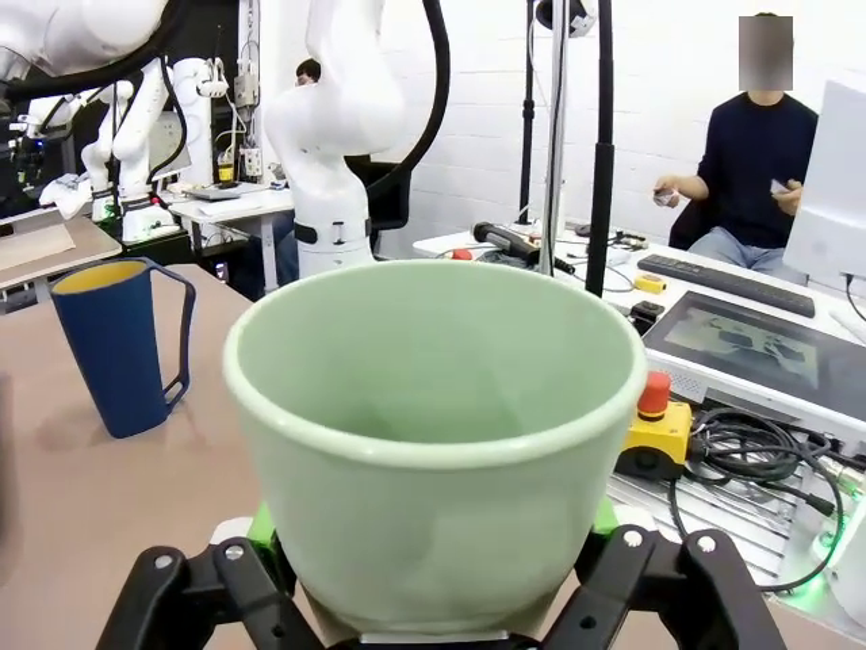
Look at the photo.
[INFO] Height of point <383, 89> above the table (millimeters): 241
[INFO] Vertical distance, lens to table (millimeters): 203
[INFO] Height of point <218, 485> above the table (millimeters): 0
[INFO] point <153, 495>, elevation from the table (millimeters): 0
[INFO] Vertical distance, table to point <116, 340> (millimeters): 79
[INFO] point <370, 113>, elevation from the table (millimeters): 208
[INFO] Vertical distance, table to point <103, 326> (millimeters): 92
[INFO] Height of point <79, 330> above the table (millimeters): 92
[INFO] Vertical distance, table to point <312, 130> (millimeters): 189
